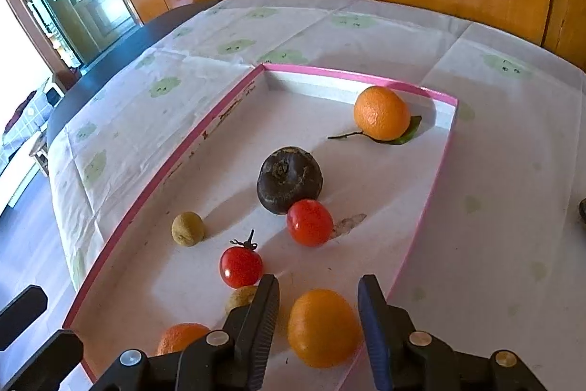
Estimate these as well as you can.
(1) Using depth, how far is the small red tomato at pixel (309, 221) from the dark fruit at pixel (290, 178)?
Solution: That's roughly 3.4cm.
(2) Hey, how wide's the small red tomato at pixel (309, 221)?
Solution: 2.7cm
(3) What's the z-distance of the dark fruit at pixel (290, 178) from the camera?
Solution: Looks like 18.0cm.
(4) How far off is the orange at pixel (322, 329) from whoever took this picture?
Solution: It's roughly 12.4cm from the lens.
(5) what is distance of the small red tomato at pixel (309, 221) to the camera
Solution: I'd estimate 16.1cm.
